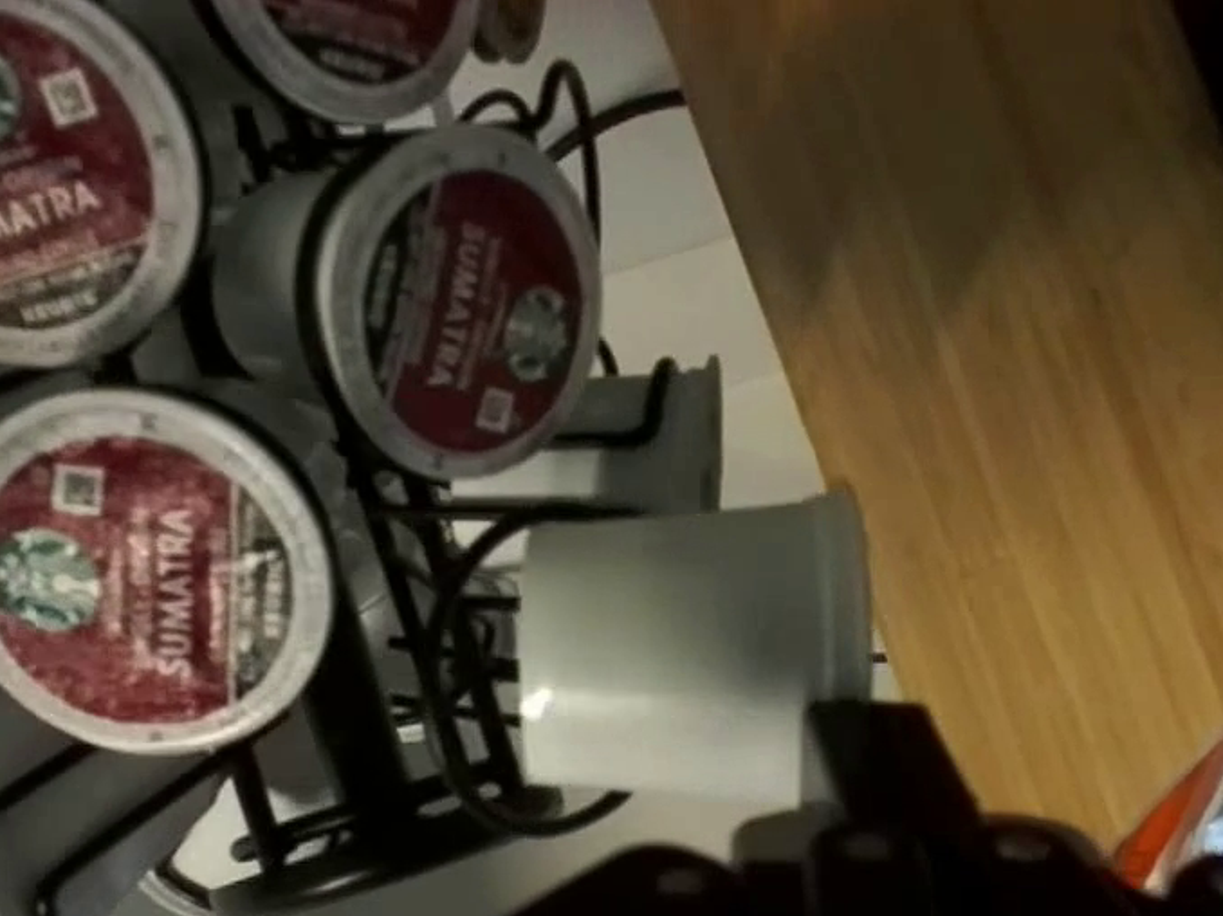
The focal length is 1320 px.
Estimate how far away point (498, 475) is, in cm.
21.3
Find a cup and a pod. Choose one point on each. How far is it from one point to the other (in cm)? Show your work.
Cup: at (697, 613), depth ≈ 17.7 cm
Pod: at (136, 541), depth ≈ 17.5 cm
Offset across the image ≈ 7.5 cm
Depth offset = 17.7 - 17.5 = 0.2 cm
Straight-line distance = √(offset across the image² + depth offset²) = √(7.5² + 0.2²) = 7.5 cm
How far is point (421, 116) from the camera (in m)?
0.23
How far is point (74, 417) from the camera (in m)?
0.17
